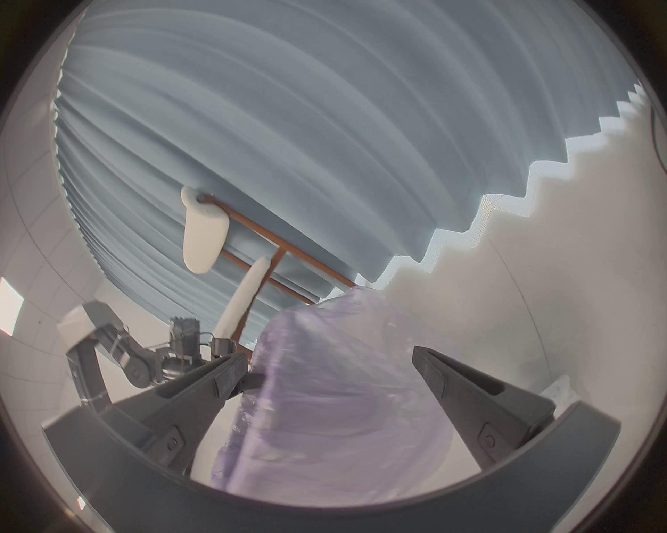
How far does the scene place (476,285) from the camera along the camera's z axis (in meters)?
0.387

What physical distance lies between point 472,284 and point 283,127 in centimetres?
61.8

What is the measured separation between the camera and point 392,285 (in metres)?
0.658

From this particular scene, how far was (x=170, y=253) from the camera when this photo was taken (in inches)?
32.31

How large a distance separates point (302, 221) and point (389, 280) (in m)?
0.396

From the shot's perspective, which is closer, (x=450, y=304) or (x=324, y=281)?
(x=450, y=304)

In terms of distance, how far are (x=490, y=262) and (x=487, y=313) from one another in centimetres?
14.3

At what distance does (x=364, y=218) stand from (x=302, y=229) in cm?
20.5

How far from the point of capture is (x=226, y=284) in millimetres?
951

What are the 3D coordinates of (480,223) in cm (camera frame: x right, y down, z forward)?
(46.2, -13.8, 45.4)

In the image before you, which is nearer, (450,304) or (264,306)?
(450,304)

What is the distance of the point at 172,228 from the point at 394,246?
1039mm

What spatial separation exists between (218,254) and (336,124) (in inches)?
27.65

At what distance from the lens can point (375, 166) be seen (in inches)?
17.97

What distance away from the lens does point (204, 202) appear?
44.3 cm

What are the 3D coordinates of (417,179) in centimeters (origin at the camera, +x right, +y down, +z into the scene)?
(22.5, -23.1, 41.9)

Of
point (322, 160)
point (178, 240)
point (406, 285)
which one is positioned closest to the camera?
point (322, 160)

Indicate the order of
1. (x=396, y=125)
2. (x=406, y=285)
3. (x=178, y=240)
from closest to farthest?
(x=396, y=125)
(x=406, y=285)
(x=178, y=240)

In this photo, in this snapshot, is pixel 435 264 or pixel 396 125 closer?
pixel 396 125

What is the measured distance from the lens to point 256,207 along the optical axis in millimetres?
593

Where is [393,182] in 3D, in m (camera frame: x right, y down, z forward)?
(0.177, -0.249, 0.482)

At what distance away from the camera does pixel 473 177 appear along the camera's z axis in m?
0.411

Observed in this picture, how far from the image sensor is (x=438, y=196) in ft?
1.376
